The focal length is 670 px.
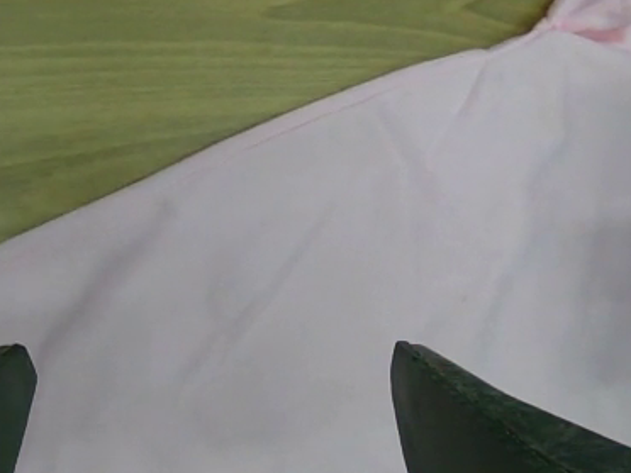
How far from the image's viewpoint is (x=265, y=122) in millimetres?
279

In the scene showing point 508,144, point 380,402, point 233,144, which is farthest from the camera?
point 508,144

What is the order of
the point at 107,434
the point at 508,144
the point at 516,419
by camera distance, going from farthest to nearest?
the point at 508,144 → the point at 107,434 → the point at 516,419

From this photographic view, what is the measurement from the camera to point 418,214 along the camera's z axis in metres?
0.31

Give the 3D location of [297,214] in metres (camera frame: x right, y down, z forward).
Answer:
(-0.008, -0.009, 0.285)

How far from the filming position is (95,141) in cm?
25.1

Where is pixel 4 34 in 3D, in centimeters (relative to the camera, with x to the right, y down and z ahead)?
(-11.5, -7.5, 23.8)

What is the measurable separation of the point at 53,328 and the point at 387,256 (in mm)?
147

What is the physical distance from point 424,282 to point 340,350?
51mm

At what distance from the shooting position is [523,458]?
0.279ft

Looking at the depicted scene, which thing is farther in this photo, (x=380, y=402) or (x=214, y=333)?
(x=380, y=402)

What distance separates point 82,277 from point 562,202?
0.761 feet

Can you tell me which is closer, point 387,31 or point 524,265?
point 387,31

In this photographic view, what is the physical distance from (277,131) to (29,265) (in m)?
0.11

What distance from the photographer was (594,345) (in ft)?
1.15

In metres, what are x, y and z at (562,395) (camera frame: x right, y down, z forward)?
(0.122, 0.080, 0.342)

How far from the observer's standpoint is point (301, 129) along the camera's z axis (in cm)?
28.6

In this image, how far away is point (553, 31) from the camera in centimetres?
34.0

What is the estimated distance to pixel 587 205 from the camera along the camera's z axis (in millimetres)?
348

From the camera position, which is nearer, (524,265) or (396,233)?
(396,233)

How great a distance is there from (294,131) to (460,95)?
84mm

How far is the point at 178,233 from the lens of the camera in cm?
26.4

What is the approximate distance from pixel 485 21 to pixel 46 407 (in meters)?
0.26
